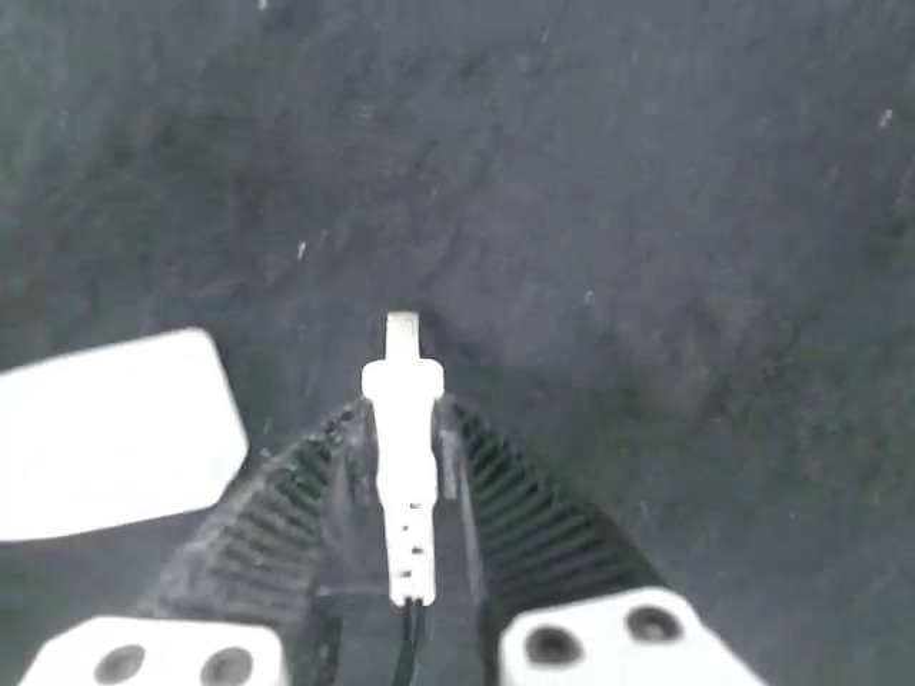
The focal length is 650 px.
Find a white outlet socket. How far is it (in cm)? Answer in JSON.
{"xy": [116, 430], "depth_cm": 13.3}
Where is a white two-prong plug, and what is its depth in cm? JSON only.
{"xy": [403, 430], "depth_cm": 12.1}
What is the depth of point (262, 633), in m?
0.075
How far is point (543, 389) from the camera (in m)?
0.137
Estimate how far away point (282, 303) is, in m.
0.129
